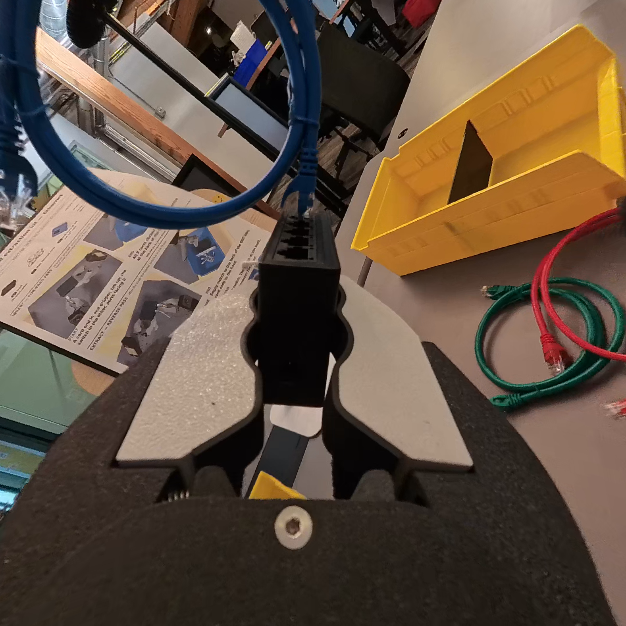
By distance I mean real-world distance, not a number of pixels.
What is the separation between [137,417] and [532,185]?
14.87 inches

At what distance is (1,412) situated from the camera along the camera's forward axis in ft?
15.27

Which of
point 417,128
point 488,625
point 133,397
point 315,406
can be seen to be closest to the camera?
point 488,625

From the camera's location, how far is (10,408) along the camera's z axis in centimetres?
469.0

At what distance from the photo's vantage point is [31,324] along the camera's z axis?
1.296 ft

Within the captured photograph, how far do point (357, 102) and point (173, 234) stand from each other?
1188mm

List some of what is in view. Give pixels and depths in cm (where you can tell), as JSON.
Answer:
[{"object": "black switch", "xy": [298, 301], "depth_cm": 9.8}, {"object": "black chair", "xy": [358, 87], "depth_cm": 132.1}, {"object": "blue cord", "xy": [148, 207]}, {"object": "printed instruction sheet", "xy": [94, 285], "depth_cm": 42.1}, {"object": "yellow bin", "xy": [494, 186], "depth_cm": 32.5}]

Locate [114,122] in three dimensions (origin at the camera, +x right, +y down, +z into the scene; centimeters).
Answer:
(-266.6, -255.3, 406.6)

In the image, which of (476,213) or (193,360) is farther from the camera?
(476,213)

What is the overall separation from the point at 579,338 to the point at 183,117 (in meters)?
5.88

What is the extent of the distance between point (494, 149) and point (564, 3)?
1.468ft

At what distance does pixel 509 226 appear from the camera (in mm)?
371

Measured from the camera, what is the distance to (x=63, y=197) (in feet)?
1.64

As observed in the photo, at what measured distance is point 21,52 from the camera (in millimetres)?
92

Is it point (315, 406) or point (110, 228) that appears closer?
point (315, 406)

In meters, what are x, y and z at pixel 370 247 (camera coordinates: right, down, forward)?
(0.085, -0.098, 0.476)

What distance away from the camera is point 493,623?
0.04 m

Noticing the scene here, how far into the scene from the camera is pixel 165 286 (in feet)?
1.44
